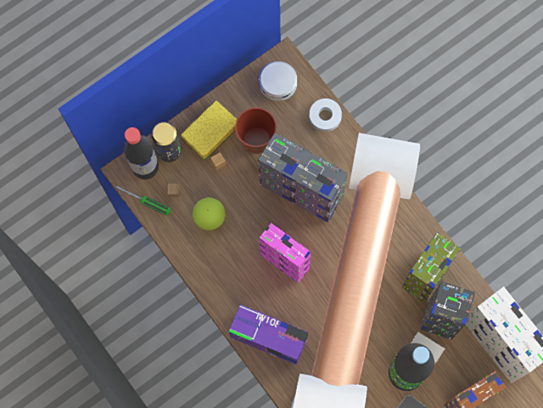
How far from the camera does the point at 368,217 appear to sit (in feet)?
6.759

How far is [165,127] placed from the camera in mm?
2546

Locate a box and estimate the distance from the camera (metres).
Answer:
(477, 393), 2.353 metres

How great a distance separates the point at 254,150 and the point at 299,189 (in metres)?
0.181

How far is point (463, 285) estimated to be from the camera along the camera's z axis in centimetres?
258.8

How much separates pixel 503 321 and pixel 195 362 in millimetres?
1187

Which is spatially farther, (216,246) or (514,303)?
(216,246)

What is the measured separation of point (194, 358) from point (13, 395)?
510 millimetres

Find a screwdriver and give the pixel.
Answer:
(149,202)

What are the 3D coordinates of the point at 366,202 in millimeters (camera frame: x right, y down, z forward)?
(164, -2, 2076)

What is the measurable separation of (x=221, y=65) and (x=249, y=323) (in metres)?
0.625

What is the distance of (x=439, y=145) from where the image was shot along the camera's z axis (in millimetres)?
3475

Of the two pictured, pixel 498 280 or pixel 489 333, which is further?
pixel 498 280

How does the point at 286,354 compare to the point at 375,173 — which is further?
the point at 286,354

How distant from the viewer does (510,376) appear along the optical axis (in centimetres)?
250.5

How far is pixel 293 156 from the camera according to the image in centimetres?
246.2

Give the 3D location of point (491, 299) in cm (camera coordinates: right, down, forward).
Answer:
(43.6, 18.9, 237.9)

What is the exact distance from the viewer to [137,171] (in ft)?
8.519

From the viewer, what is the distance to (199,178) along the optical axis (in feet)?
8.714
